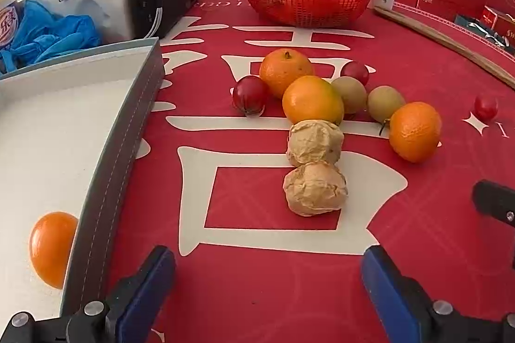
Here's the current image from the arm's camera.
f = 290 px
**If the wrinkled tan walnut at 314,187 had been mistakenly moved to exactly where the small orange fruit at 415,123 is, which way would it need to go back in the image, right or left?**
left

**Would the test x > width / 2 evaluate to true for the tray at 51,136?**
no

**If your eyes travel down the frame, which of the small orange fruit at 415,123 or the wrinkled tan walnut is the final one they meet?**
the wrinkled tan walnut

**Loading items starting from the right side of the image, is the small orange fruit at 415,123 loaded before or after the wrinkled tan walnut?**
before

